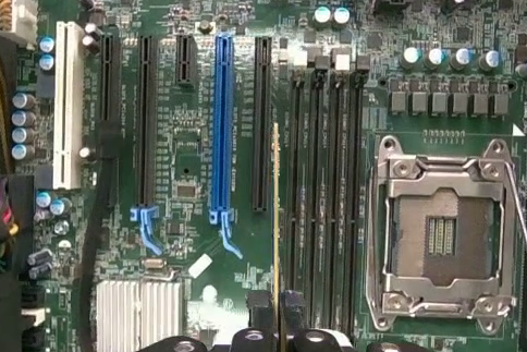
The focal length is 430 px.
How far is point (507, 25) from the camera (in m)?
0.222
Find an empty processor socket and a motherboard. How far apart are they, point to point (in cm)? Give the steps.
Empty processor socket: pixel (441, 232), depth ~ 22.5 cm
Motherboard: pixel (190, 158), depth ~ 23.2 cm
Difference across the image ~ 13.9 cm
Depth difference = 23.2 - 22.5 = 0.7 cm
Distance = sqrt(difference across the image**2 + depth difference**2) = sqrt(13.9**2 + 0.7**2) = 13.9 cm
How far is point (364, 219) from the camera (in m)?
0.227
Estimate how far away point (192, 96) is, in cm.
23.1
